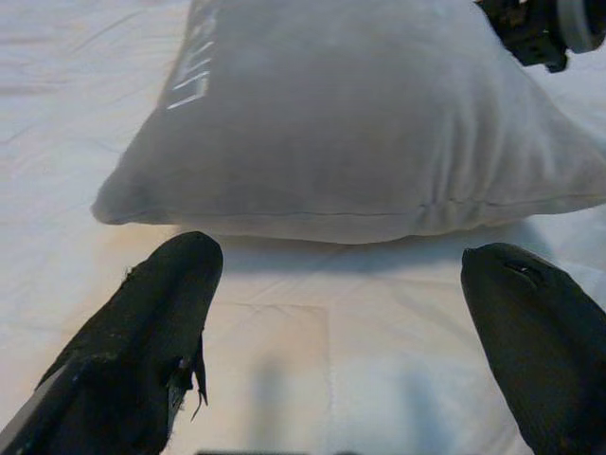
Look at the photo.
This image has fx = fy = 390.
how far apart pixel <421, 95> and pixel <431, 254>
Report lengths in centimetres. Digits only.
11.5
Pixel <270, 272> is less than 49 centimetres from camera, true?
Yes
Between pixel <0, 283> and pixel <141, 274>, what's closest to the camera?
pixel <141, 274>
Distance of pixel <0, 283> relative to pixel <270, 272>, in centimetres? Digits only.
19.0
